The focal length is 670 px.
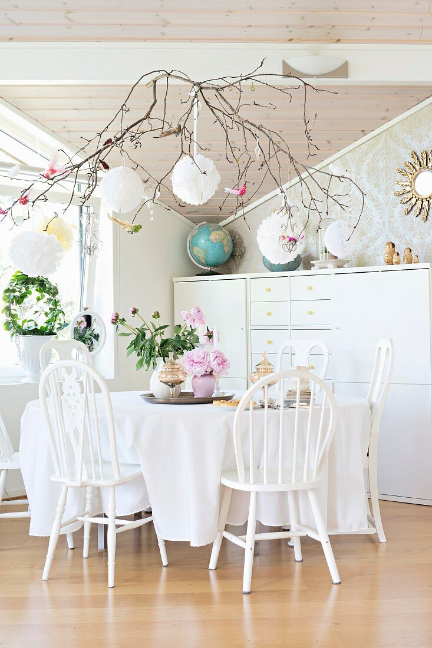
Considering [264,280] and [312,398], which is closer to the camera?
[312,398]

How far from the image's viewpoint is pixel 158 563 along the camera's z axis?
10.5 ft

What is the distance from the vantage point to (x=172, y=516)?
3.06 m

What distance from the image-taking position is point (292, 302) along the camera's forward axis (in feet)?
16.2

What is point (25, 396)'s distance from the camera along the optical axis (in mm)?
4746

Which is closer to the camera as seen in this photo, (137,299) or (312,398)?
(312,398)

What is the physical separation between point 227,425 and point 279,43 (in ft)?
6.92

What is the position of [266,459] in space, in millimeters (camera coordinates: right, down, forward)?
(209, 560, 2773)

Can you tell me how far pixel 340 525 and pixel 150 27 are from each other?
270cm

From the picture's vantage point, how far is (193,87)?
2189 millimetres

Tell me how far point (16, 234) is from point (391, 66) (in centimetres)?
279

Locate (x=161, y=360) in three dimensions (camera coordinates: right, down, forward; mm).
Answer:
(-294, 196, 3646)

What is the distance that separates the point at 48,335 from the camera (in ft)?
15.8

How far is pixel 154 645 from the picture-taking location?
2.32 meters

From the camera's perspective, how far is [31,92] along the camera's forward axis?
4160 mm

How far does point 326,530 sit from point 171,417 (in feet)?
2.92

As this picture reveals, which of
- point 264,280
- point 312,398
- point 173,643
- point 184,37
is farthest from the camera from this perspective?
point 264,280

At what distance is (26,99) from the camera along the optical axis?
423cm

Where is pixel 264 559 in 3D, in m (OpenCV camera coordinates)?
(0.24, 1.14, 3.26)

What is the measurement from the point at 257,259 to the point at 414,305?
1.60 m

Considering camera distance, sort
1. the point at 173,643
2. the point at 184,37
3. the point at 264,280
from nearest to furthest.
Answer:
the point at 173,643
the point at 184,37
the point at 264,280

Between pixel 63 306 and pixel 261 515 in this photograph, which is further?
pixel 63 306

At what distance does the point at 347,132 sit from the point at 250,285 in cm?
132
